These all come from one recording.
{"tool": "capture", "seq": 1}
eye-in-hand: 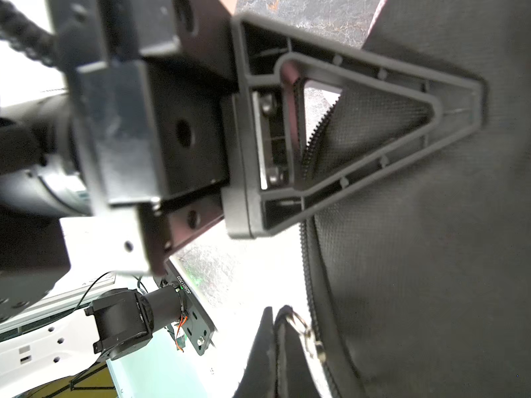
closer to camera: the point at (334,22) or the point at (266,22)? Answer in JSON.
{"value": "point at (266,22)"}
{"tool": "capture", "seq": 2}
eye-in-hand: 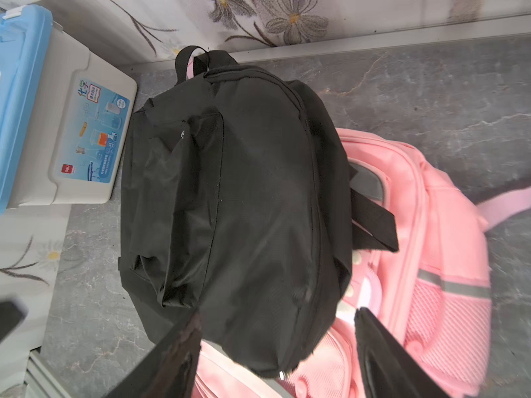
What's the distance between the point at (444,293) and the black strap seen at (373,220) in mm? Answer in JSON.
{"value_mm": 85}
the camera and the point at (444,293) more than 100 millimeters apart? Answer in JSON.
{"value": true}
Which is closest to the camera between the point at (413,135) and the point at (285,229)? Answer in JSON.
{"value": "point at (285,229)"}
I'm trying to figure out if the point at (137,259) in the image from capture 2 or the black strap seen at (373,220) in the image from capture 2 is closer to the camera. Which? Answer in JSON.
{"value": "black strap seen at (373,220) in the image from capture 2"}
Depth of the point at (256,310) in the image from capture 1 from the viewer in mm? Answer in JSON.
{"value_mm": 325}
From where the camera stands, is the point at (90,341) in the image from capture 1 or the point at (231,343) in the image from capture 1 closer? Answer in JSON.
{"value": "point at (90,341) in the image from capture 1"}
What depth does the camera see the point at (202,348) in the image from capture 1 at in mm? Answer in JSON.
{"value_mm": 401}
